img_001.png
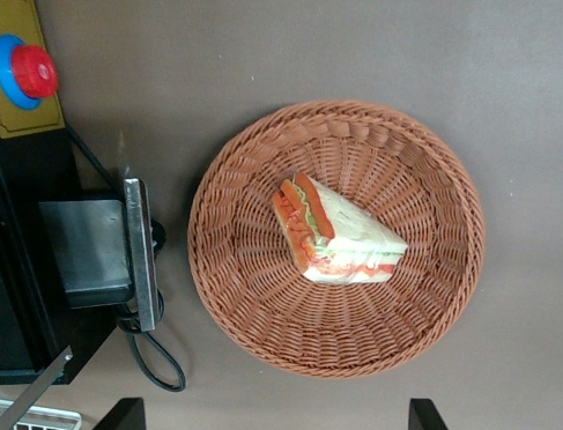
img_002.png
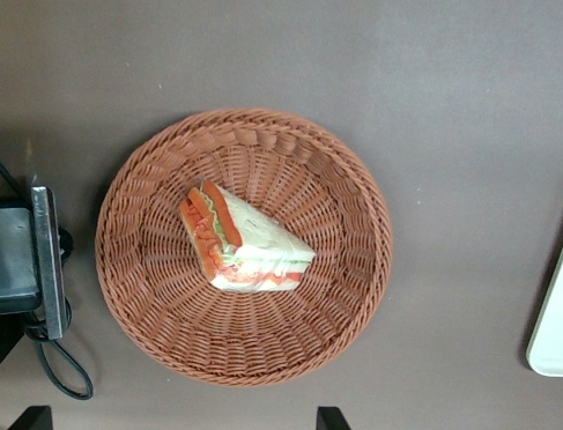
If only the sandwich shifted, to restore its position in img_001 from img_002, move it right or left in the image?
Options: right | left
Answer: right
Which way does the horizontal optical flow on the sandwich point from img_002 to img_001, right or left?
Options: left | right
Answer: right
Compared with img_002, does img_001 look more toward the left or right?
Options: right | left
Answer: left
